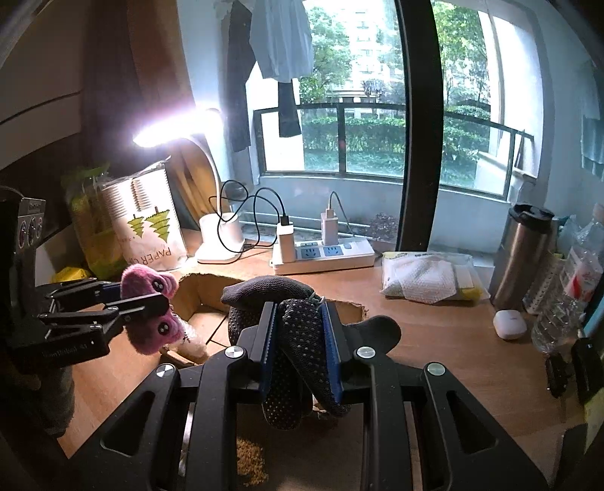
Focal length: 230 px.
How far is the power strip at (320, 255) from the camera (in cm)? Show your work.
Actual span ≈ 18.9 cm
Edge pixels: (272, 259), (373, 252)
Span in pixels = √((373 - 272)² + (259 - 252)²) = 101 px
Distance from the camera = focal length × actual span / span in pixels = 230 × 18.9 / 101 = 43.0 cm
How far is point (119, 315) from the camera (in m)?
0.120
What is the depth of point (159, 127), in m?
0.274
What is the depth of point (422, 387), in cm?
6.0
